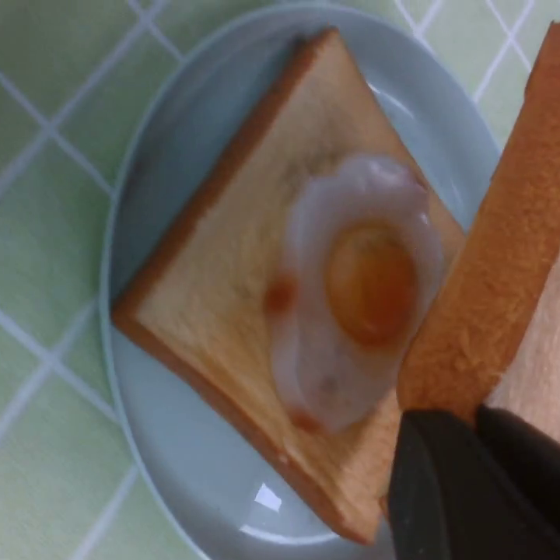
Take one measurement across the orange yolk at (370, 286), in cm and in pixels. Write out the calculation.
Physical span ≈ 4.1 cm
Edges: (368, 222), (374, 352)
Apparent span = √((374 − 368)² + (352 − 222)²) = 130 px
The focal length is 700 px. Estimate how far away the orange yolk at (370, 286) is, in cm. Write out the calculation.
Depth = focal length × physical span / apparent span = 700 × 4.1 / 130 = 22.1 cm
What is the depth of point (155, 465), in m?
0.197
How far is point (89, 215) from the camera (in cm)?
19.6
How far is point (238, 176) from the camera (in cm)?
19.6
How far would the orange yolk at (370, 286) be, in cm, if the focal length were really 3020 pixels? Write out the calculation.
Depth = focal length × physical span / apparent span = 3020 × 4.1 / 130 = 95.2 cm
